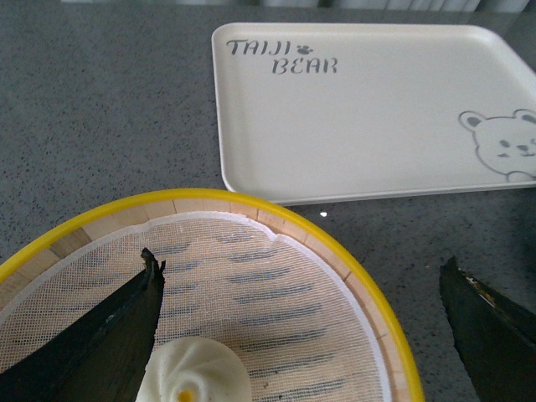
1. Tell me whether the tray @ (337,112) is left or right of the end effector.
[A] right [B] left
A
2. right shift needed to reach the bear?
[A] No [B] Yes
B
3. What's the camera depth reading for the tray @ (337,112)?
[A] 21 cm [B] 104 cm [C] 35 cm [D] 61 cm
C
